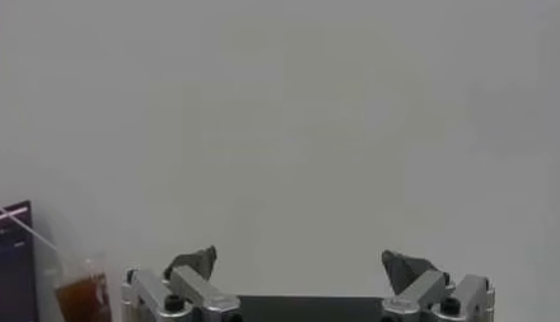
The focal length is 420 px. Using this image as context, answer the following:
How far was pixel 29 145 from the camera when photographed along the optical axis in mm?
802

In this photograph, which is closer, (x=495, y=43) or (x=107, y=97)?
(x=495, y=43)

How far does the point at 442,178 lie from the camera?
2.145ft

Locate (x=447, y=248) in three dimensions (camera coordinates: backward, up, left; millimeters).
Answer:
(-653, -137, -262)

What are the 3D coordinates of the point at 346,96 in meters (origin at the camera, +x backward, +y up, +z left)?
(-0.681, 0.106, -0.109)

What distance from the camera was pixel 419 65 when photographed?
660 millimetres

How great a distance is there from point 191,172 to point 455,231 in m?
0.445

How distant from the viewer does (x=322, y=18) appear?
0.688 m

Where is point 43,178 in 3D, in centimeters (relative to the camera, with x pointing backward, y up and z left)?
(-79.6, -3.4, 44.9)

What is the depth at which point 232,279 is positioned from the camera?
72.1cm

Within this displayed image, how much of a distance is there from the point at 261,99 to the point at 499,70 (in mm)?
379

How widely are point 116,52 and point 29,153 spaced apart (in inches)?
10.25

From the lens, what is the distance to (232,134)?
2.360 feet

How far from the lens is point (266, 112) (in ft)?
2.321

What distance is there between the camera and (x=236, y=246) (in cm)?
71.9

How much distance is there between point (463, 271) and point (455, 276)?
16mm

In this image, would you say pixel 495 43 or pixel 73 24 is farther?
pixel 73 24

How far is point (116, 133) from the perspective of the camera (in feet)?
2.504

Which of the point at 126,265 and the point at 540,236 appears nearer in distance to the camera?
the point at 540,236

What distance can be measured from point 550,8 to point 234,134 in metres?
0.532

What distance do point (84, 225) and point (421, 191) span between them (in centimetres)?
60.3
